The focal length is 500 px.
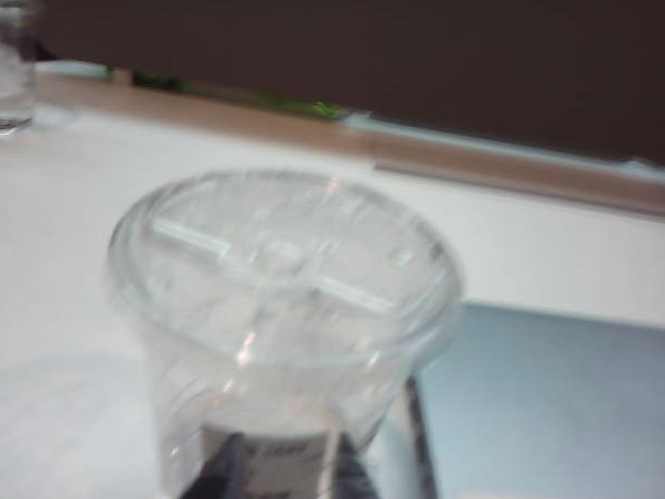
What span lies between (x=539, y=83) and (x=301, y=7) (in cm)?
29.4

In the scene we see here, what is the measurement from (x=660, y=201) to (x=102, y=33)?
681 mm

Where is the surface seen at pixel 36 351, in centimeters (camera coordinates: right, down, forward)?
(-14.2, 4.9, 24.4)

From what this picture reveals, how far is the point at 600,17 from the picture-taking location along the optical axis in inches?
21.94

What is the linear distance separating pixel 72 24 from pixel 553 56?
1.827 ft

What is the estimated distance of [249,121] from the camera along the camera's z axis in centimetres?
58.3

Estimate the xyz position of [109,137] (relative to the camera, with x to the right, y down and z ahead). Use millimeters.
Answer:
(-209, -105, 477)

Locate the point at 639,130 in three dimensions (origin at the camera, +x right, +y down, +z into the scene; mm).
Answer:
(385, -149, 628)

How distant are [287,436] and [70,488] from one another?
0.123 metres

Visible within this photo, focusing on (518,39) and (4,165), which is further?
(518,39)

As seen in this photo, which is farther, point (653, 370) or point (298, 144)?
point (298, 144)

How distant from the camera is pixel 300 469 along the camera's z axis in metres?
0.128

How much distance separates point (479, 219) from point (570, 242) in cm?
8.4

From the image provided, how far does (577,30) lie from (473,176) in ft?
0.669

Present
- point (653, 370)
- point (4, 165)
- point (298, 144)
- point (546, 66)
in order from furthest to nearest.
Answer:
point (546, 66) → point (298, 144) → point (4, 165) → point (653, 370)

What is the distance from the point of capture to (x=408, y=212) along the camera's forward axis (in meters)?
0.432

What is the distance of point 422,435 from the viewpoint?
22.0cm

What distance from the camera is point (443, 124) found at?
2.080 ft

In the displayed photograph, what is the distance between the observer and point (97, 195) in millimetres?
380

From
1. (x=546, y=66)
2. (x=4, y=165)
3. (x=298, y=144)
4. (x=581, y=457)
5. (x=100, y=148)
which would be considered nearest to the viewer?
(x=581, y=457)

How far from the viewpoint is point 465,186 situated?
0.530m

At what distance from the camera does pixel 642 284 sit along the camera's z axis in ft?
1.350
